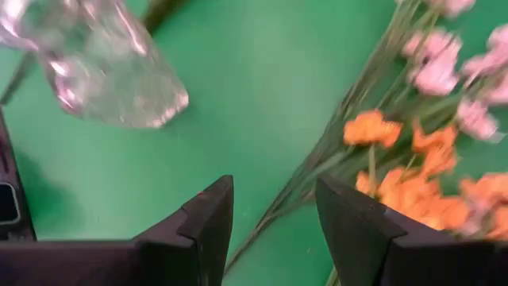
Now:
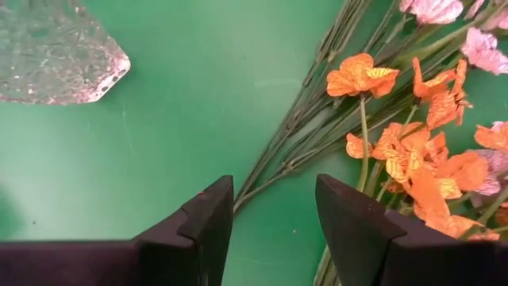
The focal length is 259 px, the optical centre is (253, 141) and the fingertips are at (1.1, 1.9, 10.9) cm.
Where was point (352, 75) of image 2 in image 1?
[364, 128]
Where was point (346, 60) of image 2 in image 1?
[360, 116]
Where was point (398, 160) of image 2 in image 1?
[397, 198]
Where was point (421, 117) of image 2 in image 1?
[420, 164]
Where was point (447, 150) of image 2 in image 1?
[439, 193]
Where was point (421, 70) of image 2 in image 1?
[421, 127]
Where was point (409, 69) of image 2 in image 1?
[410, 126]
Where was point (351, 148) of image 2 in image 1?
[360, 184]
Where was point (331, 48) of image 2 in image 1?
[350, 103]
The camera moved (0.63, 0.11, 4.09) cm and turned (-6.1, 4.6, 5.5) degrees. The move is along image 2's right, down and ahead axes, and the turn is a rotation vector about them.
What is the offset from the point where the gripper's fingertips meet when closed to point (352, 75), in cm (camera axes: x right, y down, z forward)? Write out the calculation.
In image 1: (364, 128)
Lens distortion: small
Corrected for the turn = (364, 128) rotated by (6.1, -4.6, -5.5) degrees = (338, 91)
Shift in y = 91 - 75 = 16 px
Pixels from centre = 91 - 141 = -50 px
Depth = (focal length × move down - pixels from centre × move ahead) / shift = (259 × 0.11 - (-50) × 4.09) / 16 = (28.49 - (-204.5)) / 16 = 232.99 / 16 = 14.6 cm
Right of the camera = (x - centre x) × depth / focal length = (352 - 253) × 14.6 / 259 = 5.6 cm
Down from the camera = (y - centre y) × depth / focal length = (75 - 141) × 14.6 / 259 = -3.7 cm
Offset = (right, down, depth) - fingertips = (5.6, -3.7, 14.6) - (1.1, 1.9, 10.9) = (4.5, -5.6, 3.7) cm
Would the fingertips close on that exact spot? no
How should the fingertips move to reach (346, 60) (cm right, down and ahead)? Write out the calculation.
In image 1: (360, 116)
Lens distortion: small
Corrected for the turn = (360, 116) rotated by (6.1, -4.6, -5.5) degrees = (334, 80)
Shift in y = 80 - 60 = 20 px
Pixels from centre = 80 - 141 = -61 px
Depth = (focal length × move down - pixels from centre × move ahead) / shift = (259 × 0.11 - (-61) × 4.09) / 20 = (28.49 - (-249.49)) / 20 = 277.98 / 20 = 13.9 cm
Right of the camera = (x - centre x) × depth / focal length = (346 - 253) × 13.9 / 259 = 5.0 cm
Down from the camera = (y - centre y) × depth / focal length = (60 - 141) × 13.9 / 259 = -4.3 cm
Offset = (right, down, depth) - fingertips = (5.0, -4.3, 13.9) - (1.1, 1.9, 10.9) = (3.9, -6.2, 3.0) cm
Would the fingertips close on that exact spot? no
